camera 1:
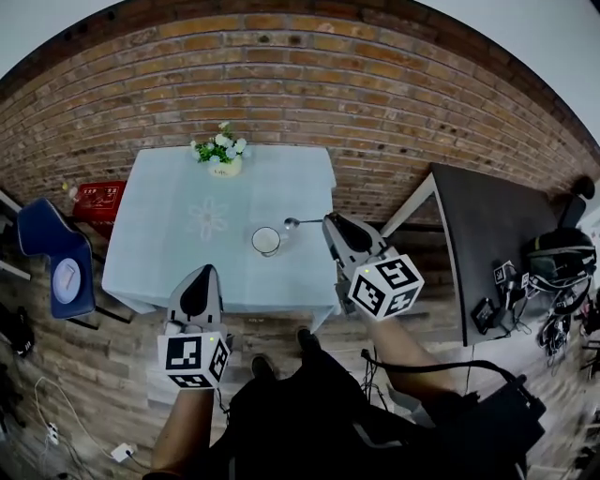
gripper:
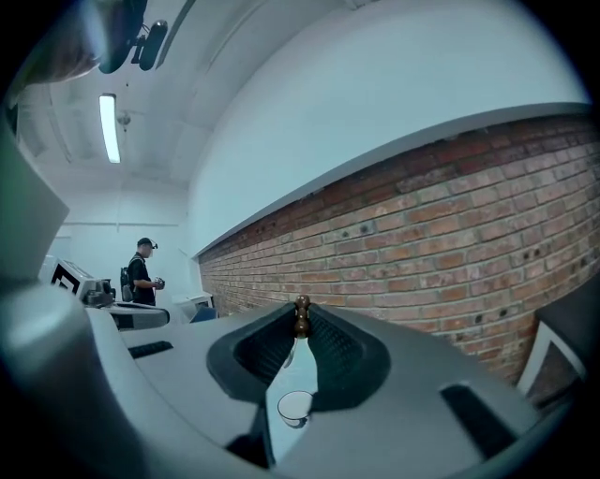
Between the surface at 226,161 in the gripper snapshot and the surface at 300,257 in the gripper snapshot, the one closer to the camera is the surface at 300,257 in the gripper snapshot.
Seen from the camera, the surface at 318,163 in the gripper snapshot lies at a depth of twenty inches.
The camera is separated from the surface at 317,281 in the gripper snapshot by twenty-seven inches.
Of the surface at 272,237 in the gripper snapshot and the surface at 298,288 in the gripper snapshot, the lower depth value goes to the surface at 298,288 in the gripper snapshot.
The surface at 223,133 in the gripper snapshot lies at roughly forty-eight inches from the camera.
